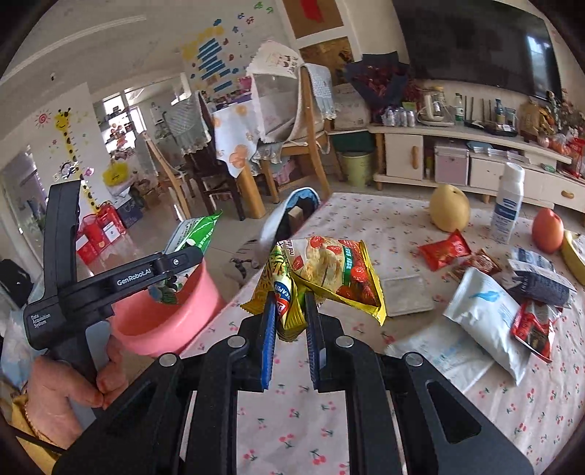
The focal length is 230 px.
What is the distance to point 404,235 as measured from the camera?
355mm

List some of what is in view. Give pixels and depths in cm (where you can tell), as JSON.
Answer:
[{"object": "white pouch", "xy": [486, 311]}, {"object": "pear", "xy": [449, 212], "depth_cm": 30.3}, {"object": "television", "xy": [475, 40]}, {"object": "yellow snack wrapper", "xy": [329, 277], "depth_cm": 12.4}, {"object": "bottle", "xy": [508, 208]}]

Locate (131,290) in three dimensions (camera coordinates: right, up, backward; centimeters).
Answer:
(-10.4, -3.1, -11.4)

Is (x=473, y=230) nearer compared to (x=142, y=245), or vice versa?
(x=473, y=230)

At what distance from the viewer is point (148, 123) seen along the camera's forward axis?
3631 mm

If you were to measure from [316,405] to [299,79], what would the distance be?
4.388 feet

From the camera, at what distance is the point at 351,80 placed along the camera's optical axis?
1095 millimetres

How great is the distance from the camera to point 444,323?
195 mm

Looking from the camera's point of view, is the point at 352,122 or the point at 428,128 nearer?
the point at 428,128

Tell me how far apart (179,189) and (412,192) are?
173.2 centimetres

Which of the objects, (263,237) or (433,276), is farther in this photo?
(263,237)

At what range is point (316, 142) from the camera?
4.261 feet

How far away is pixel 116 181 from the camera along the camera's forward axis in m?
2.24

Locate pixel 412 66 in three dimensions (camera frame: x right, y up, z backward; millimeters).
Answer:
(754, 1112, -950)

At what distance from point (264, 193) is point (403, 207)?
1.44 metres

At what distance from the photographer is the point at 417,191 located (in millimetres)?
1268

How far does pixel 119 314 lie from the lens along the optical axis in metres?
0.30

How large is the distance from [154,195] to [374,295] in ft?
11.45
